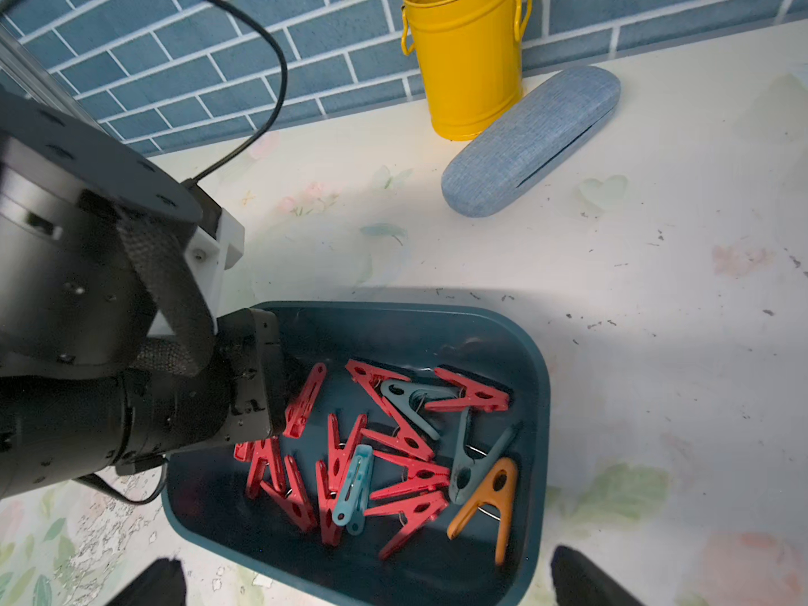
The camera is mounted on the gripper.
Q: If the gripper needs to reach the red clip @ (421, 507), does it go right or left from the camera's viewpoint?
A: Right
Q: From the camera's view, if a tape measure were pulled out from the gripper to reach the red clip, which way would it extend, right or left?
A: Right
